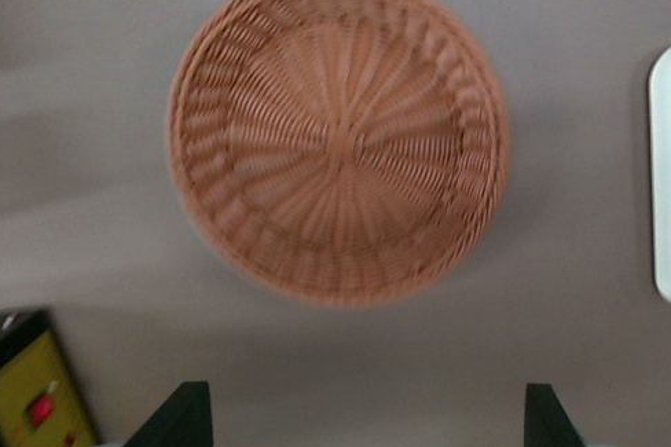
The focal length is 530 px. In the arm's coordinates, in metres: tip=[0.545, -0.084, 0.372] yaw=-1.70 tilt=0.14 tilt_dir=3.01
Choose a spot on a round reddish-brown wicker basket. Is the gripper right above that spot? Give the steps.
Round reddish-brown wicker basket: pixel (340, 129)
Where the gripper would land: (396, 162)
Gap right in the picture ≈ -0.051 m
Gap up in the picture ≈ 0.031 m
Picture right, in the arm's axes = (cos(yaw), sin(yaw)) = (cos(-1.70), sin(-1.70)) = (-0.129, -0.992)
Picture up, in the arm's axes = (-sin(yaw), cos(yaw)) = (0.992, -0.129)
Move = gap right · picture right + gap up · picture up = -0.051 · (-0.129, -0.992) + 0.031 · (0.992, -0.129) = (0.037, 0.047) m
New position = tip + move = (0.545, -0.084) + (0.037, 0.047) = (0.582, -0.037) m
Length of the move = √(0.037² + 0.047²) = 0.060 m
Lined up (within 0.02 m)? 0.060 ≥ 0.02, so no
